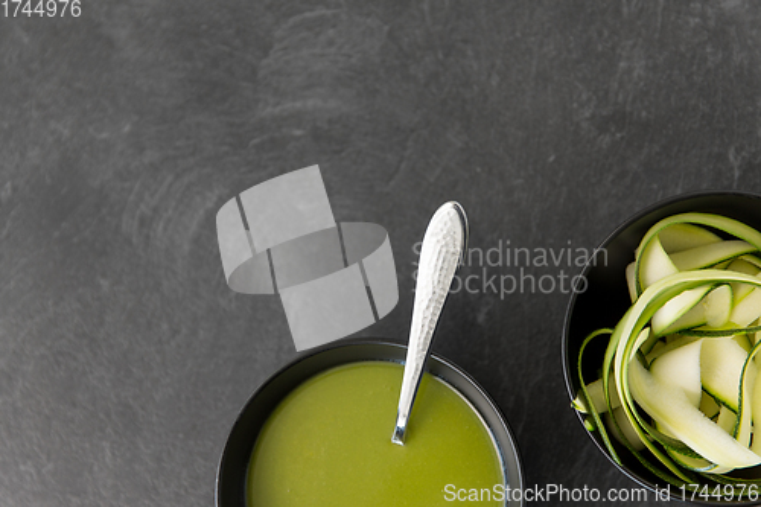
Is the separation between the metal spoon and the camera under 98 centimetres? yes
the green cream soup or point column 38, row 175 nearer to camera the green cream soup
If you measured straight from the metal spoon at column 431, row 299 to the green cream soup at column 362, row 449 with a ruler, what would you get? 9 centimetres
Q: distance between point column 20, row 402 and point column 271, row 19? 26 centimetres
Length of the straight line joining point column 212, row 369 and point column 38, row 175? 15 centimetres
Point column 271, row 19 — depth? 62 centimetres
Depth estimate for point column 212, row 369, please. 59 centimetres
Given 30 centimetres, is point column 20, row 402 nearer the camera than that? no
